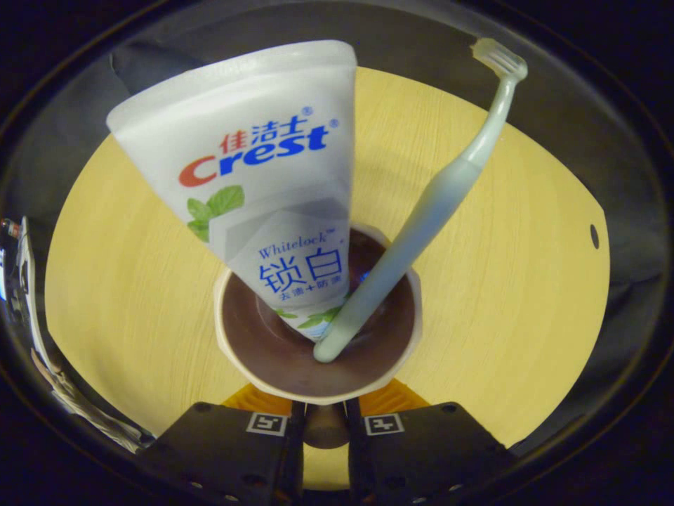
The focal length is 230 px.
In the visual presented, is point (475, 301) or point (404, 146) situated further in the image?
point (404, 146)

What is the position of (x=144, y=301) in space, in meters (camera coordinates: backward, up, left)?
(-0.170, -0.058, 0.205)

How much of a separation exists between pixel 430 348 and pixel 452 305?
0.163 feet

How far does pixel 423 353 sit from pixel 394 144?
23.9 centimetres

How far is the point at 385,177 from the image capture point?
0.205m

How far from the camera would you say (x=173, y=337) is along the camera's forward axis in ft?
0.542

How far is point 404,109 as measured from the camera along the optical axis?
22.9 cm

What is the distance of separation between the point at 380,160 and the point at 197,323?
25.2 centimetres

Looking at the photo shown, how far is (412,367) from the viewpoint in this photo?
173 millimetres

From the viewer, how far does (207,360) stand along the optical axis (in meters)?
0.163

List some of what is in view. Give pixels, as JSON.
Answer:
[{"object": "cream cup", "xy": [226, 330]}, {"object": "pale green toothbrush", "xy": [432, 204]}, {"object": "white toothpaste tube", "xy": [270, 183]}]

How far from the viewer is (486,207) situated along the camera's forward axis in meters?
0.212

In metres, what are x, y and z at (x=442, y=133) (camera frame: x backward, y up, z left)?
(-0.226, 0.171, -0.135)

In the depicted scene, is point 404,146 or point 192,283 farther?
point 404,146

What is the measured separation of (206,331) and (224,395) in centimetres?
7.7

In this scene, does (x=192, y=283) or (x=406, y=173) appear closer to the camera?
(x=192, y=283)

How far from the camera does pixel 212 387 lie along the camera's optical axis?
158 mm

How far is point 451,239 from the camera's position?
7.87 inches
